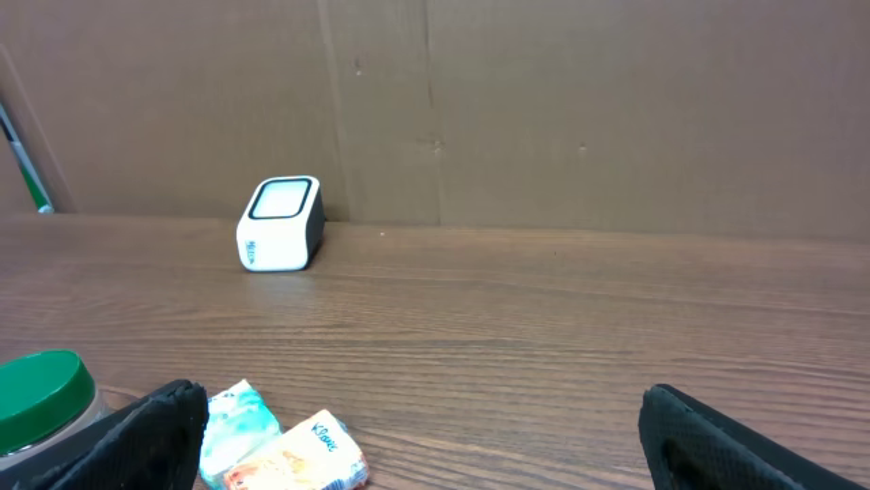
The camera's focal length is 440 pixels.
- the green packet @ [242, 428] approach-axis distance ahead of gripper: 14.2 centimetres.
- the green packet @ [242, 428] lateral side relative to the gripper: Left.
